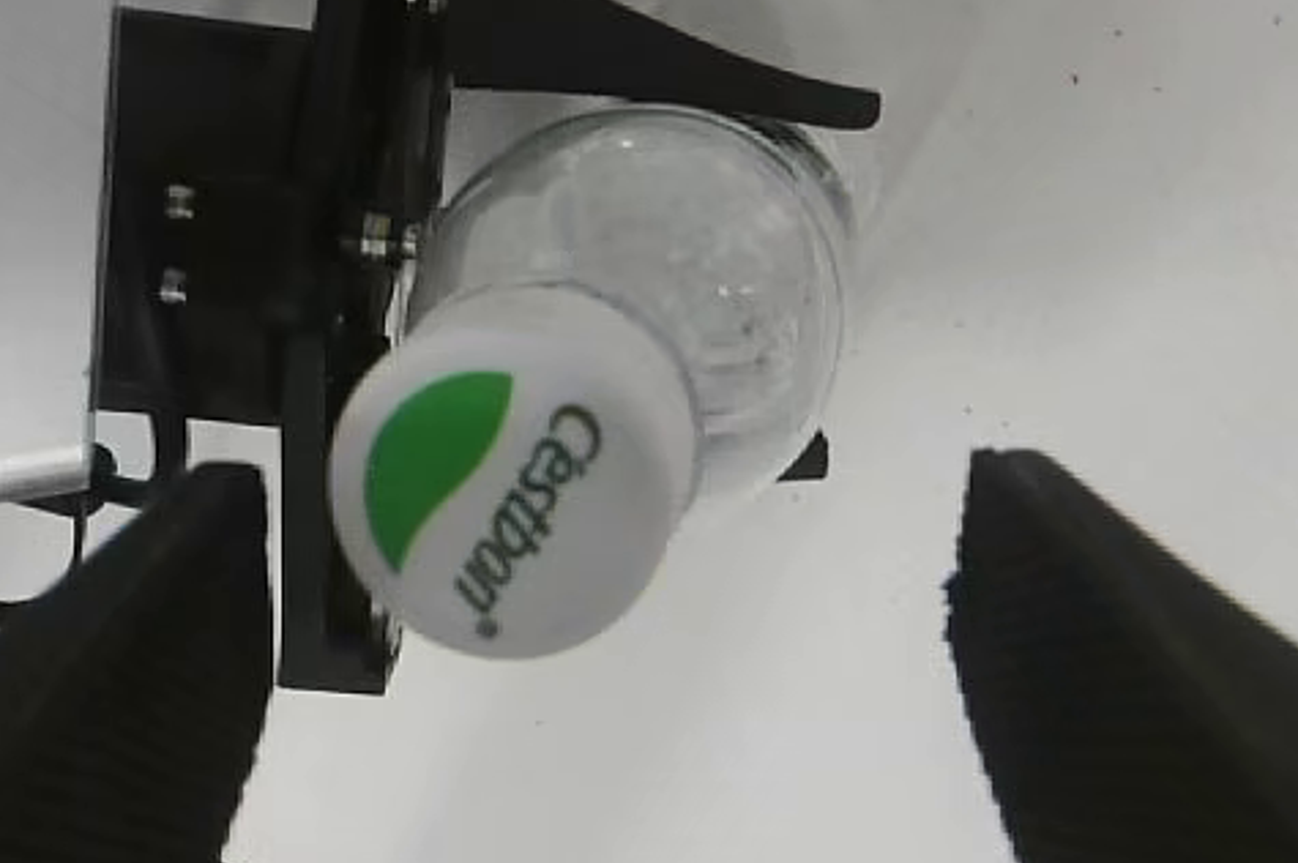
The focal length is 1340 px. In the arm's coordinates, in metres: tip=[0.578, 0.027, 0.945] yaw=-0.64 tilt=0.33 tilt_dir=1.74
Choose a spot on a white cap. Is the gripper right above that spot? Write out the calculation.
White cap: at (517, 465)
Where the gripper would land: (616, 558)
Error right in the picture ≈ -0.008 m
Error up in the picture ≈ 0.010 m
Picture right, in the arm's axes = (cos(yaw), sin(yaw)) = (cos(-0.64), sin(-0.64)) = (0.802, -0.597)
Picture up, in the arm's axes = (-sin(yaw), cos(yaw)) = (0.597, 0.802)
Move = error right × picture right + error up × picture up = -0.008 × (0.802, -0.597) + 0.010 × (0.597, 0.802) = (0.000, 0.013) m
Goal = tip + move = (0.578, 0.027) + (0.000, 0.013) = (0.578, 0.040) m
Length of the move = √(0.000² + 0.013²) = 0.013 m
Lined up (within 0.02 m)? 0.013 < 0.02, so yes
